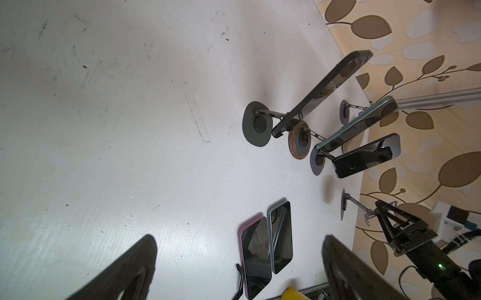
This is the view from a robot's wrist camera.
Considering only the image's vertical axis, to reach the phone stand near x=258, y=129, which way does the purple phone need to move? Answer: Up.
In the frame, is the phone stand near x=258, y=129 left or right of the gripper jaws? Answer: Right.
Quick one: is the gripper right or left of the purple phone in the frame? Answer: Left.
